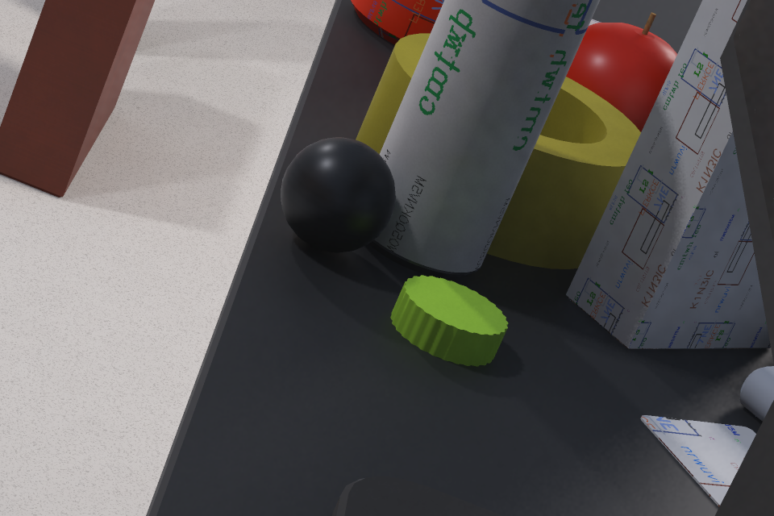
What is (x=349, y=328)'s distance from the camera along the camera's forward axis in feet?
2.94

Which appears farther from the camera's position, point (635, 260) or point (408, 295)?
point (635, 260)

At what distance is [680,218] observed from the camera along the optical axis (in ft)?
3.15

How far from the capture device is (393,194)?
0.94m

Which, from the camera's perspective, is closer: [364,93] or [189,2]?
[364,93]

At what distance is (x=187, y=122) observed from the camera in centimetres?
298.0

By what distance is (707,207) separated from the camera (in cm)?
96.0

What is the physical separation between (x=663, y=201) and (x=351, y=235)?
124mm

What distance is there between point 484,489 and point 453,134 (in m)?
0.17

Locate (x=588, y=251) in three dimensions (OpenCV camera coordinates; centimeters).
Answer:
(7.9, -0.2, 99.5)

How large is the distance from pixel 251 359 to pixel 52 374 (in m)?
1.48

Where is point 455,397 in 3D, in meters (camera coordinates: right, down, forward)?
(0.024, 0.048, 0.880)

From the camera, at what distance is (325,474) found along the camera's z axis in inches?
31.22

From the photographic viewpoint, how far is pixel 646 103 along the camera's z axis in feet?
3.67

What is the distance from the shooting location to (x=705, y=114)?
953mm

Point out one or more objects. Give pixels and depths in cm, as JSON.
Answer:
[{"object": "ball", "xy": [338, 194], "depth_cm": 92.5}]

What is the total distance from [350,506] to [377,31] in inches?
19.13

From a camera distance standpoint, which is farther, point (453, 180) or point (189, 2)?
point (189, 2)
